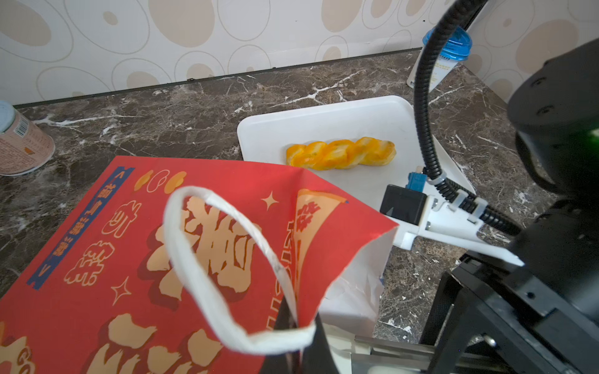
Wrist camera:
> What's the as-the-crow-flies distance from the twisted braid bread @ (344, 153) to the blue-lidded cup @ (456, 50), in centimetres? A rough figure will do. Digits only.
33
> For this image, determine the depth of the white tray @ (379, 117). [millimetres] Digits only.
449
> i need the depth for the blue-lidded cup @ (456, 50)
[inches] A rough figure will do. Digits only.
17
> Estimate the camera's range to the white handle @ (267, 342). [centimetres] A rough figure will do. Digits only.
6
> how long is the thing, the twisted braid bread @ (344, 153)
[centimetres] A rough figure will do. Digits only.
19
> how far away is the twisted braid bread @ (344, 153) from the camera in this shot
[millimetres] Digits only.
355
